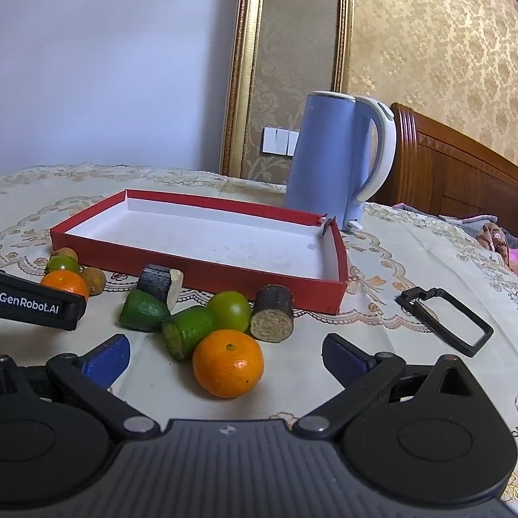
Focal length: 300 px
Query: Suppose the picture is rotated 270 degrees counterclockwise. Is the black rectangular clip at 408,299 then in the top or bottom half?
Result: Bottom.
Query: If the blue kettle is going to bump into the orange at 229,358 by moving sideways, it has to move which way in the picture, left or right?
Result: Left.
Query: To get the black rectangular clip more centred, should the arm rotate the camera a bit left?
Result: No.
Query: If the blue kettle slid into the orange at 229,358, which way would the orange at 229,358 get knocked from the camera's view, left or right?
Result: Left.
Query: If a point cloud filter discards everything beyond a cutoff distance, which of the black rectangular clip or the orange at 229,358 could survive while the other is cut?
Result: The orange.
